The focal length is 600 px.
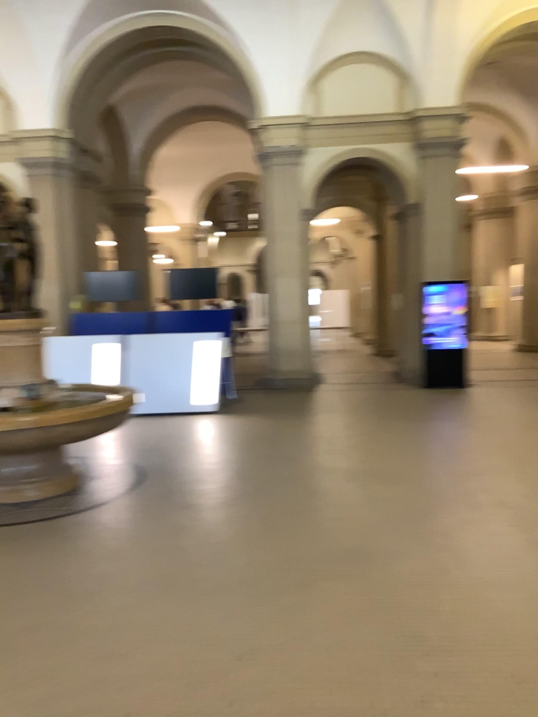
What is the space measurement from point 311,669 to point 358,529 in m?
1.58

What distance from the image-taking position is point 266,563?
11.8 feet

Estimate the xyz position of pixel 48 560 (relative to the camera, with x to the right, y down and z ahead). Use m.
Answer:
(-1.37, 1.31, 3.74)

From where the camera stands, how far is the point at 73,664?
2.66 metres

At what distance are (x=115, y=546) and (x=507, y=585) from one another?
2.39 m

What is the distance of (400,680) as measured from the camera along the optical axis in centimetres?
247

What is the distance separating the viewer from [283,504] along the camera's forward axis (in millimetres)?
4605

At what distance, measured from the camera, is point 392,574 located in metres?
3.41

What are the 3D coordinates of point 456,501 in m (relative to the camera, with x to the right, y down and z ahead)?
(1.43, 1.14, 4.55)

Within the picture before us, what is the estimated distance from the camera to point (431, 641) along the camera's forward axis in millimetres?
2740

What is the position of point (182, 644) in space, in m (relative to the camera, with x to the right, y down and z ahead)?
(-0.40, 1.36, 2.78)

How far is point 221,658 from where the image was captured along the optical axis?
267 cm

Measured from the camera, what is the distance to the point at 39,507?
181 inches

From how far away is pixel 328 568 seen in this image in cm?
350
